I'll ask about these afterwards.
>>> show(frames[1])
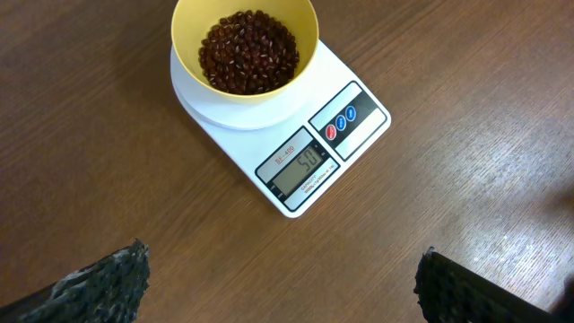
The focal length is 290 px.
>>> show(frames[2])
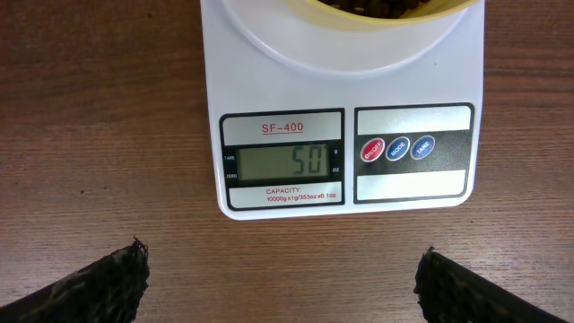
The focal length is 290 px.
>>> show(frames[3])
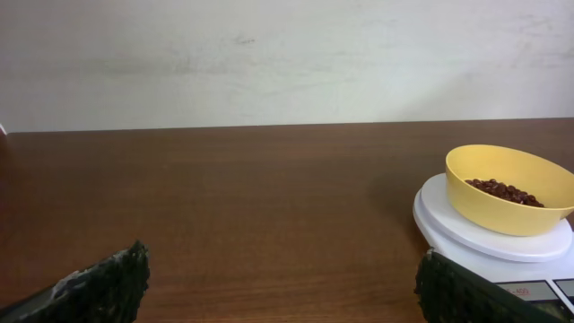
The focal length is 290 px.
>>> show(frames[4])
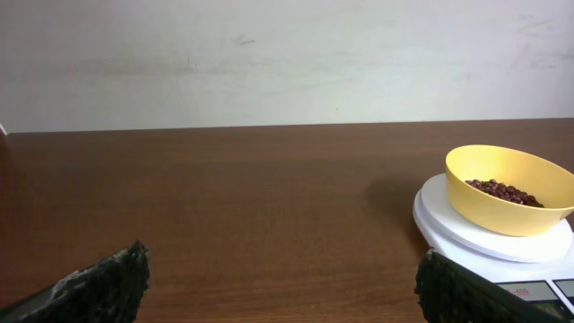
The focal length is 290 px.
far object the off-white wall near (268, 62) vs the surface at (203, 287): the off-white wall near (268, 62)
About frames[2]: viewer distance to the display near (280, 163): 16.5 centimeters
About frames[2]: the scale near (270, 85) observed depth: 15.6 centimeters
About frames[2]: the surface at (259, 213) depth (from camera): 17.1 centimeters
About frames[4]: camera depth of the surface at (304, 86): 58.9 centimeters
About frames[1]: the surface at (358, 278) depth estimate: 29.0 centimeters
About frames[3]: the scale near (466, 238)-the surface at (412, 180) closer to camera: the scale near (466, 238)
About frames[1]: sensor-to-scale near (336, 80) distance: 30.1 centimeters
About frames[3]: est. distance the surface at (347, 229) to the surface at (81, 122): 58.9 centimeters
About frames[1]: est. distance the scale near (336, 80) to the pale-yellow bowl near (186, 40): 14.8 centimeters
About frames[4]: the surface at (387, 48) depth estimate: 55.9 centimeters
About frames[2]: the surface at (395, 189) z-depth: 17.1 centimeters
